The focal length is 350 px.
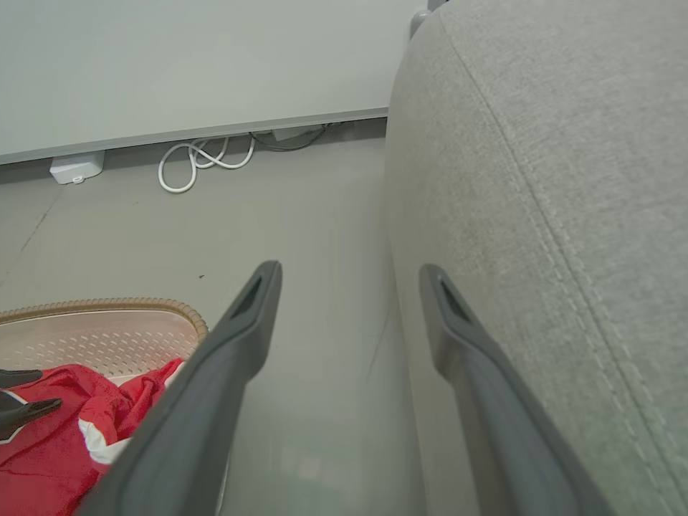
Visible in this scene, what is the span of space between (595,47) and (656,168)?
0.331 feet

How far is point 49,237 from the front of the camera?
0.632 metres

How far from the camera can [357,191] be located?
650 millimetres

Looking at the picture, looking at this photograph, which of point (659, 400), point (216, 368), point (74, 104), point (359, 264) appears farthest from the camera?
point (74, 104)

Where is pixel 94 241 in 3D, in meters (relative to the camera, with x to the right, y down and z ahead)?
(-0.442, -0.030, 0.620)

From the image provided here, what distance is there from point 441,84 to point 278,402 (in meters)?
0.385

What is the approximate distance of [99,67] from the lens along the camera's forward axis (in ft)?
1.861

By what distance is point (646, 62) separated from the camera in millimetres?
165

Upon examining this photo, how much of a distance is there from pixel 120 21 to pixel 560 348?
0.698m

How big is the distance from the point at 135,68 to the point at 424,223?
60.4 cm

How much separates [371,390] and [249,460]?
0.524 ft

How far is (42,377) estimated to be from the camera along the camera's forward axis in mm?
325

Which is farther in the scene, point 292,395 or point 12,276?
point 12,276

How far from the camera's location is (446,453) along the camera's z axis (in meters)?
0.197

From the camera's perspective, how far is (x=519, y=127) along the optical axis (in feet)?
0.564

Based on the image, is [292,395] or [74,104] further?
[74,104]

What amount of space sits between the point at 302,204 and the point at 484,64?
1.493 feet

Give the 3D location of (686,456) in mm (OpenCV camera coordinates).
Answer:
(91, 53, 85)

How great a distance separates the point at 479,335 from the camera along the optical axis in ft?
0.253

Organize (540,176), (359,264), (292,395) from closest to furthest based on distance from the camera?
1. (540,176)
2. (292,395)
3. (359,264)

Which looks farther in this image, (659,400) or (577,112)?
(577,112)

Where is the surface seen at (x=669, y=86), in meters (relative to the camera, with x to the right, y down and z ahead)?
(0.152, -0.080, 0.151)

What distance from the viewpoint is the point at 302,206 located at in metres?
0.637
